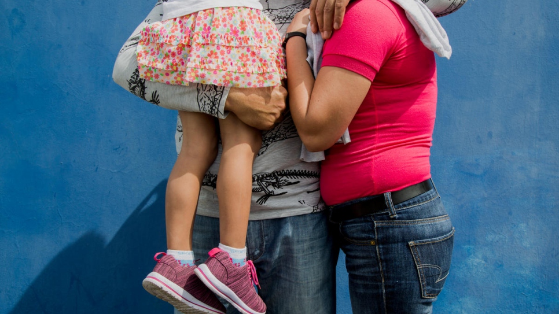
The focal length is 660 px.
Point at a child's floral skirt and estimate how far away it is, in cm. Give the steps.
Location: (213, 50)
Edges: (136, 50), (280, 48)
Size in pixels = √((280 - 136)² + (50 - 48)²) = 144 px
Physical size ≈ 33.4 cm
Depth = focal length · physical size / size in pixels = 660 · 33.4 / 144 = 153.1 cm
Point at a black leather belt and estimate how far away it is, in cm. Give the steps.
Location: (377, 203)
Edges: (330, 218), (431, 185)
Size in pixels = √((431 - 330)² + (218 - 185)²) = 106 px
Physical size ≈ 24.7 cm
Depth = focal length · physical size / size in pixels = 660 · 24.7 / 106 = 153.8 cm
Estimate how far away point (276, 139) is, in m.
1.60
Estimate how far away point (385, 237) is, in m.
1.49
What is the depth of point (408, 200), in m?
1.50
